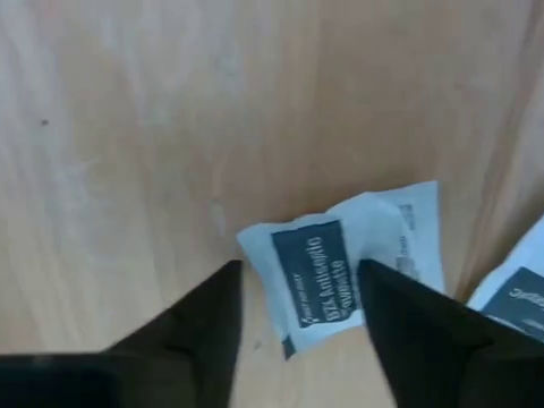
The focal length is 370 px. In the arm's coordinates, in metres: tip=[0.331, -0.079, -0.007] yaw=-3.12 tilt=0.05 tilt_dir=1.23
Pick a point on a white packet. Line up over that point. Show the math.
White packet: at (305, 253)
Spot straight below the gripper: (298, 271)
Offset right in the image ≈ 0.001 m
Offset up in the image ≈ 0.009 m
Image right, in the arm's axes = (cos(yaw), sin(yaw)) = (cos(-3.12), sin(-3.12)) = (-1.000, -0.022)
Image up, in the arm's axes = (-sin(yaw), cos(yaw)) = (0.022, -1.000)
Move = offset right × image right + offset up × image up = 0.001 × (-1.000, -0.022) + 0.009 × (0.022, -1.000) = (-0.001, -0.009) m
New position = tip + move = (0.331, -0.079) + (-0.001, -0.009) = (0.330, -0.088) m
Length of the move = √((-0.001)² + (-0.009)²) = 0.009 m
Lined up to begin with (within 0.02 m)? 0.009 < 0.02, so yes
